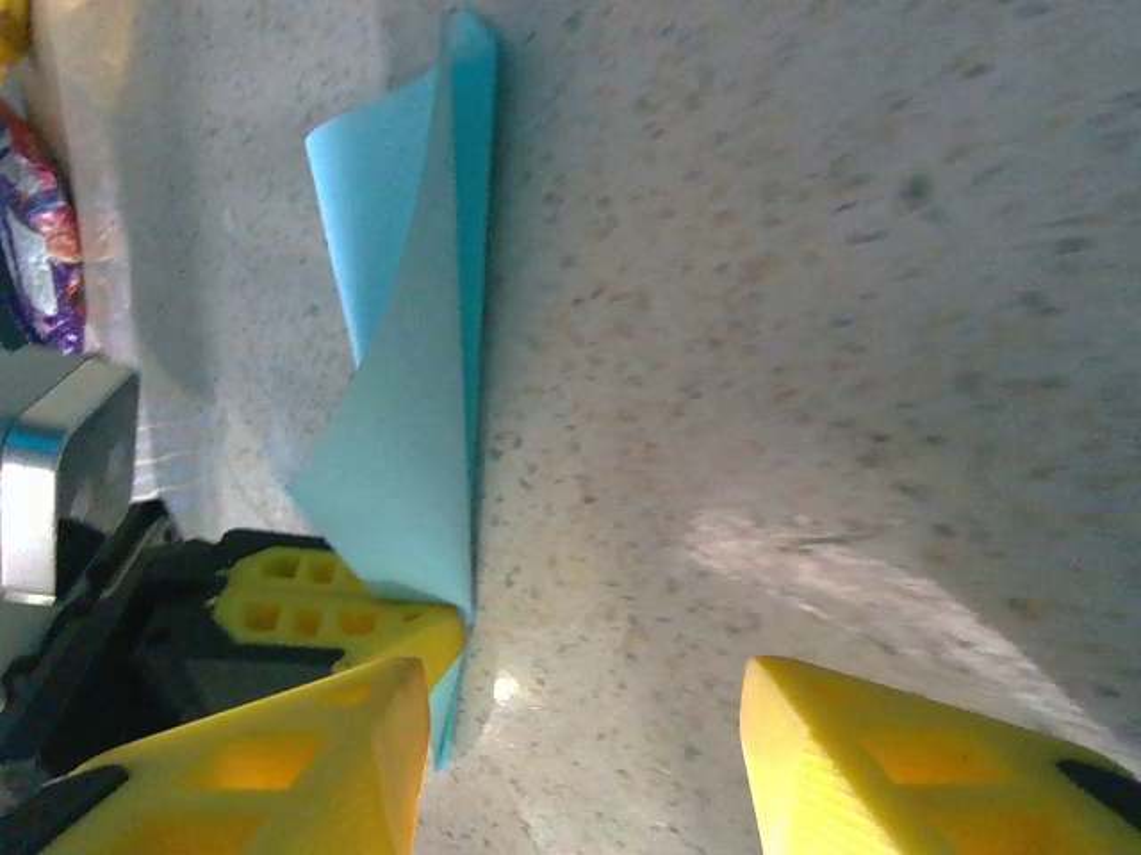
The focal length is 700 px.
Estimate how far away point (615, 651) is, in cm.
15.7
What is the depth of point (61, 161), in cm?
44.5
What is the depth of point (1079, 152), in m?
0.079
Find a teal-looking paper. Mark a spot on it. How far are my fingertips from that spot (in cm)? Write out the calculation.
Where the fingertips would meet: at (583, 693), depth ≈ 9.3 cm
Teal-looking paper: at (402, 168), depth ≈ 16.4 cm
Ahead = object depth − fingertip depth = 16.4 − 9.3 = 7.1 cm
Right of the fingertips ≈ -4.2 cm
Down from the fingertips ≈ -9.8 cm
Distance = √(ahead² + right² + down²) = √(7.1² + (-4.2)² + (-9.8)²) = 12.8 cm
